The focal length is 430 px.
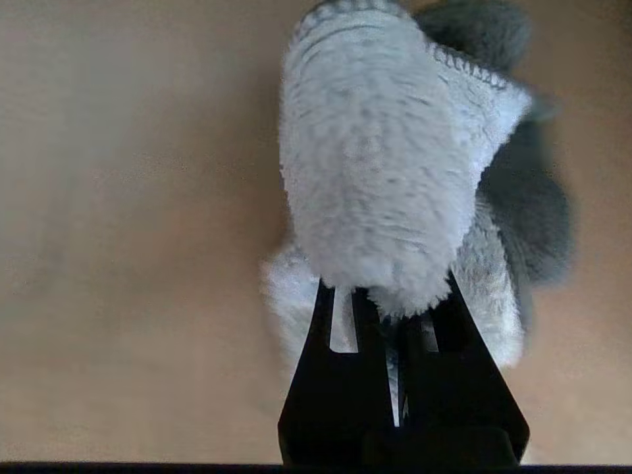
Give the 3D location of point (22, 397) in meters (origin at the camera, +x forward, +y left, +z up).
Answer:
(0.172, 0.115, -0.063)

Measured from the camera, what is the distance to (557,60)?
18.0cm

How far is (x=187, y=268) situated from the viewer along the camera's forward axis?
0.17m

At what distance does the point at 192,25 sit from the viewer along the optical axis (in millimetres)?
161

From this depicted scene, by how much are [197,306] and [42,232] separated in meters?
0.06

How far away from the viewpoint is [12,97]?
0.16m

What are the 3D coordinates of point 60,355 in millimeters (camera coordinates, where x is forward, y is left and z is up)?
(172, 100, -46)

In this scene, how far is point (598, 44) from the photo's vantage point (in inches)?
7.22

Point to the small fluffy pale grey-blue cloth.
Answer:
(375, 178)

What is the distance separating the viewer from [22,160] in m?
0.16

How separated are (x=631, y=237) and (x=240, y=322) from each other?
0.644 ft

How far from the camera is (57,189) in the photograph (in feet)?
0.54

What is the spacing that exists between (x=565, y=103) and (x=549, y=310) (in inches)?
3.78

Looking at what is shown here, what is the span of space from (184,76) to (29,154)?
6.3 centimetres

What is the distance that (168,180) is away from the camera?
0.17m
